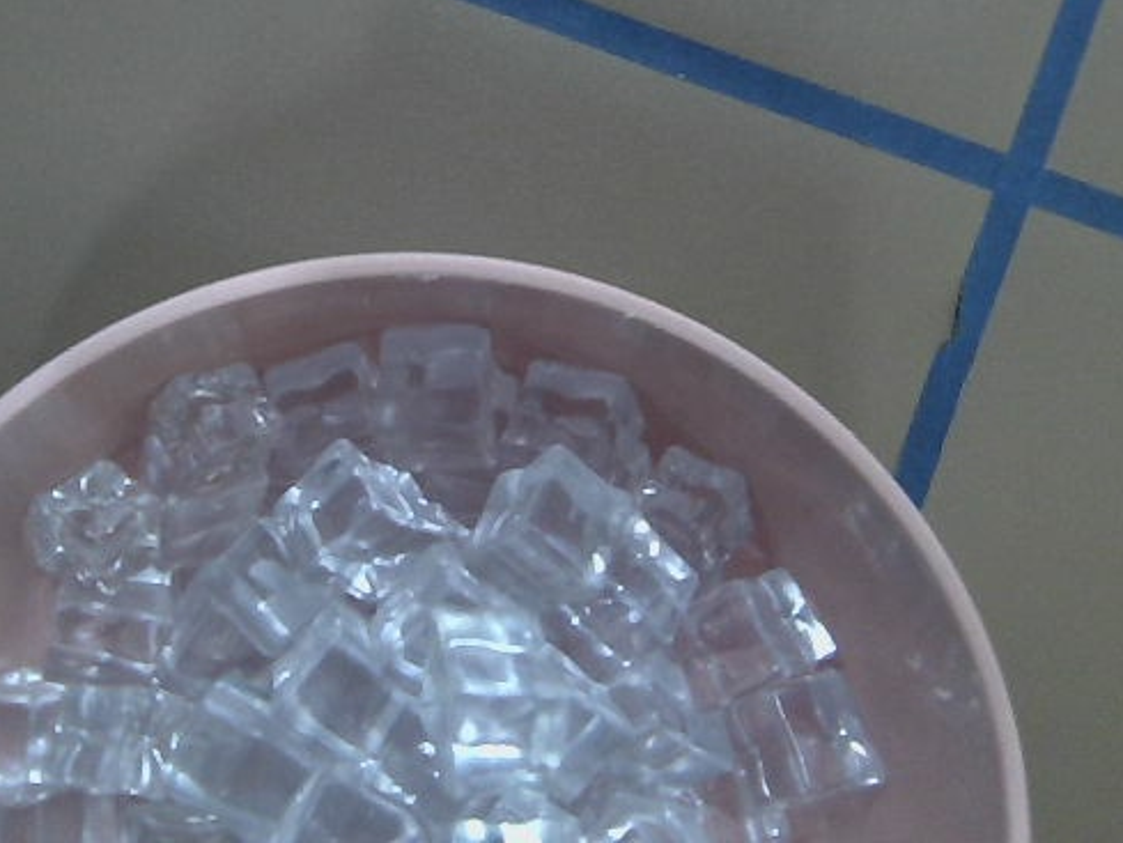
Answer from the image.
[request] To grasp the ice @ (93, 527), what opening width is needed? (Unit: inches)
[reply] 1.0 in, roughly.
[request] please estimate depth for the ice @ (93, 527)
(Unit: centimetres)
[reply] The ice @ (93, 527) sits about 21.2 cm away.
